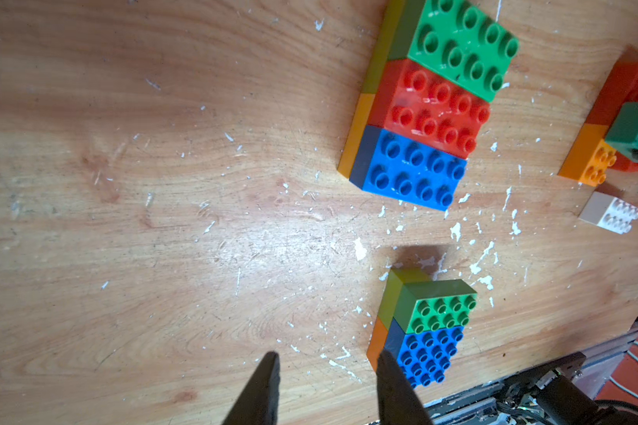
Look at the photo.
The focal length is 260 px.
Input: Swinging the camera left or right would put the lime brick at (436, 304) closer to the centre of view. Which is it?
Output: right
Input: Would tapping the lime brick at (436, 304) from the right move it closer to the middle of the image?
Output: yes
Input: Sweeping across the image from its left edge, which of the dark green lego brick at (448, 37) or the orange brick at (590, 158) would the gripper draw level with first?
Output: the dark green lego brick
Input: Which would a vertical shutter slit moving right-to-left across the frame expose first, the orange brick at (590, 158) or the dark green lego brick at (448, 37)?
Output: the orange brick
Input: If the true camera distance of the orange brick at (590, 158) were mistakenly recorded as the distance of the dark green lego brick at (448, 37), would the recorded value for the dark green lego brick at (448, 37) be too high or too low?
Output: too high
Input: To stretch a string straight from the camera to one object, which needs the shorter string, the orange brick at (590, 158) or the dark green lego brick at (448, 37)?
Output: the dark green lego brick
